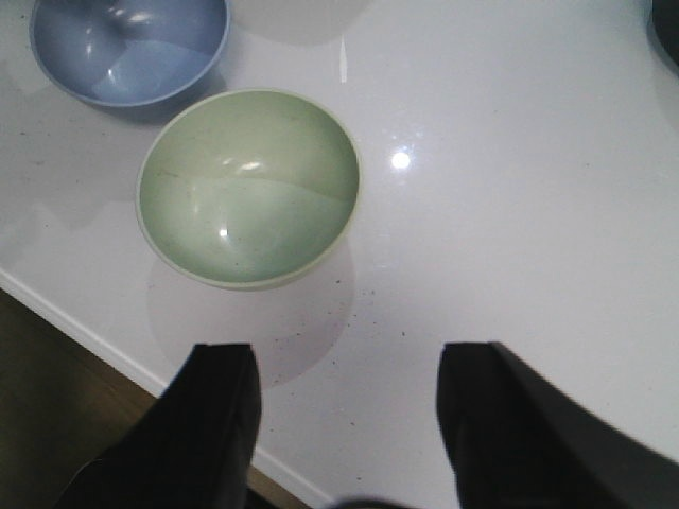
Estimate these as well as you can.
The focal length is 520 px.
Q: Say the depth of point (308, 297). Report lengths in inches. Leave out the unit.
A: 13.3
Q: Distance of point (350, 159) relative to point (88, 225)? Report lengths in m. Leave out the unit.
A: 0.192
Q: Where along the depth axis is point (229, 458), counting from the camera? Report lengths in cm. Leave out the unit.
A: 8.3
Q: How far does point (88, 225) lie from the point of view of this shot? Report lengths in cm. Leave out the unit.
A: 36.4
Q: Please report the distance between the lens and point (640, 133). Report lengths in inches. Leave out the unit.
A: 15.0
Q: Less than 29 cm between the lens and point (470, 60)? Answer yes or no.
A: no
